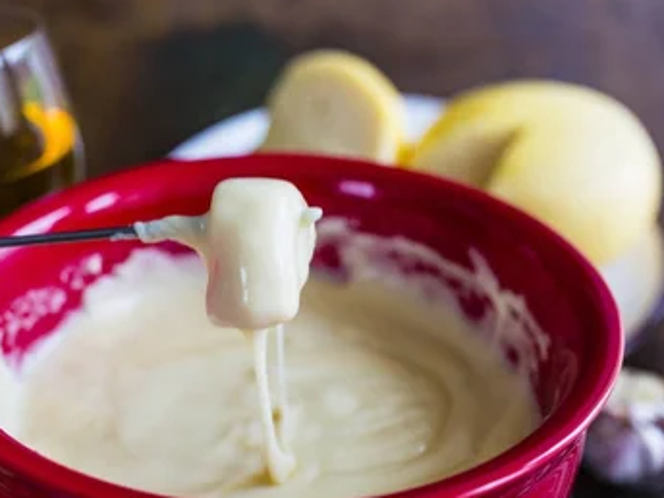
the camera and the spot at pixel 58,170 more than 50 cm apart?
yes

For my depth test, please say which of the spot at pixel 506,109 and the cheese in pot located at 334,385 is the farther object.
the spot at pixel 506,109

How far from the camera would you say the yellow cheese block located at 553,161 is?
about 65 cm

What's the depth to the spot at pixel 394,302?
about 59 cm

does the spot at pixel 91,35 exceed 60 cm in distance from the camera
yes

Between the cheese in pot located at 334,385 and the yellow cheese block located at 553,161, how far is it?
about 14 cm

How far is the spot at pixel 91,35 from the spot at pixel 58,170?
about 25 cm

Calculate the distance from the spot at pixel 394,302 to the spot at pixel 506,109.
about 13 cm

